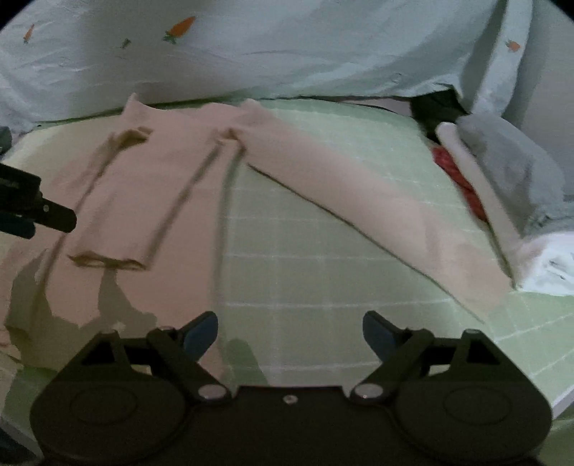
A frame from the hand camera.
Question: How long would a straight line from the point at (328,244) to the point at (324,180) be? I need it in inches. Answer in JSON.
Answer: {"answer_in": 3.9}

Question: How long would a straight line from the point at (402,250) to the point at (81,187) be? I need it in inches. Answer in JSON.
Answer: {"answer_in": 14.3}

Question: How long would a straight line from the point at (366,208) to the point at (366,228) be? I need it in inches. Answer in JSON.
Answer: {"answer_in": 1.2}

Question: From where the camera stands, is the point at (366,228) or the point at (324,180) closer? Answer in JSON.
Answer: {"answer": "point at (366,228)"}

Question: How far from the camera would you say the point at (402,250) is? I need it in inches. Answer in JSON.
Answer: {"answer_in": 9.2}

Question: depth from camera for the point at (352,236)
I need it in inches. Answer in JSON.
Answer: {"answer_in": 9.5}

